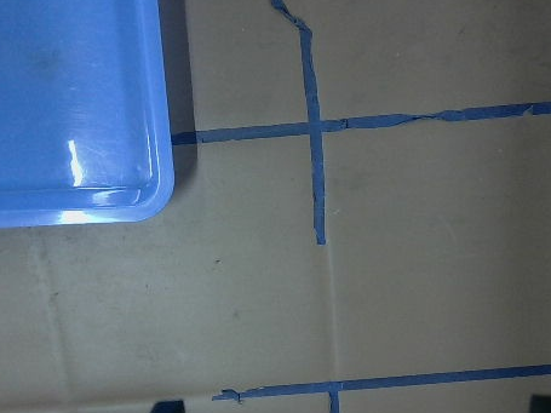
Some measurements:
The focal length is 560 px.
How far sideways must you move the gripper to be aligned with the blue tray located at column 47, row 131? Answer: Left 23 centimeters.
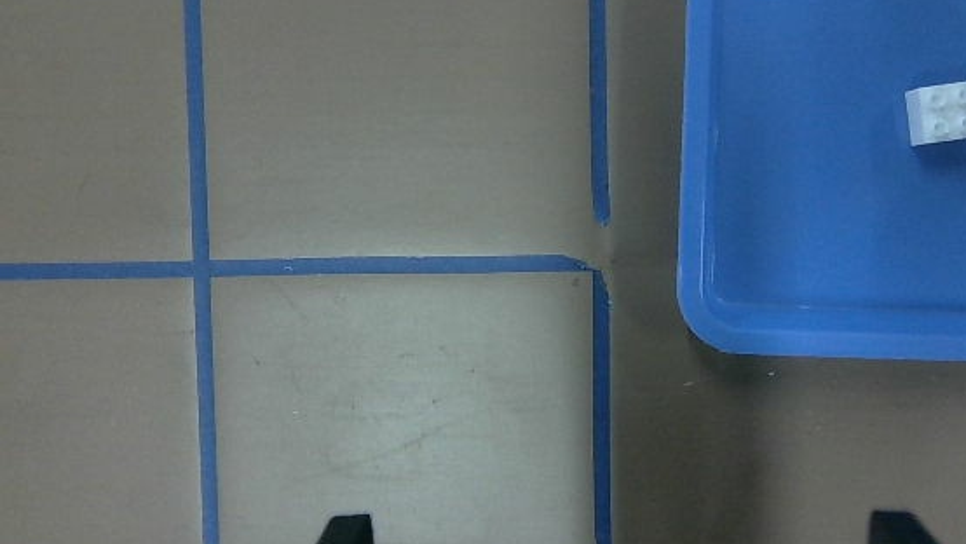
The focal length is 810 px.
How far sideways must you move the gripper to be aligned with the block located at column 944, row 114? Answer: Right 20 centimeters.
